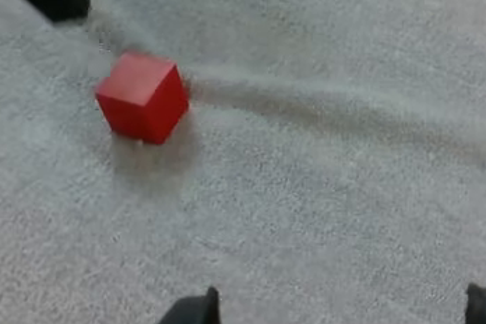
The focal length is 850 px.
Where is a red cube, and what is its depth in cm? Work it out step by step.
Location: (141, 98)
Edges: (111, 74), (178, 121)
Size in the image = sqrt((178 - 111)^2 + (121 - 74)^2) = 82 px
Actual size ≈ 5.3 cm
Depth = focal length * actual size / size in the image = 850 * 5.3 / 82 = 54.9 cm
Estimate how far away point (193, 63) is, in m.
0.599
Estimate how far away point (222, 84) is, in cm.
58.1
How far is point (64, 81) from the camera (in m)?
0.605
